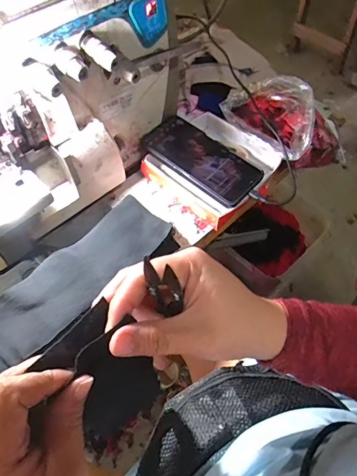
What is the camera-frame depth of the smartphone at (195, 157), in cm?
51.9
